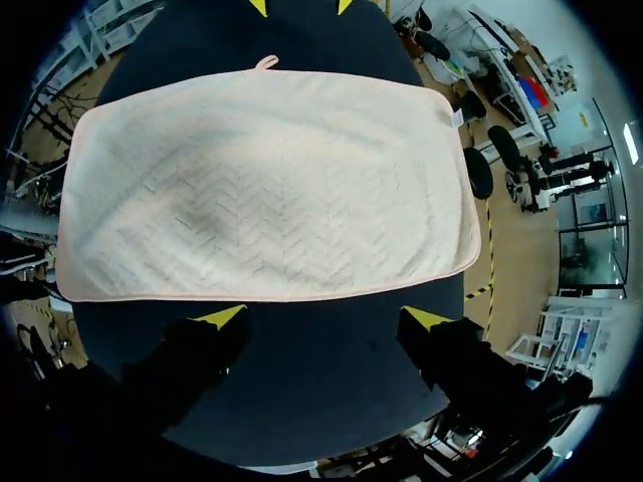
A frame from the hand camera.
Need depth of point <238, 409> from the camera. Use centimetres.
20.0 cm
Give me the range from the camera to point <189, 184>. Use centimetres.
20.2 cm
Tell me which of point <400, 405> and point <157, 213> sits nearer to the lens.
Point <157, 213>
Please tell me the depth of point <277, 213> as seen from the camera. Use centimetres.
22.7 cm
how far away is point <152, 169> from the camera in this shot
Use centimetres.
19.1 cm
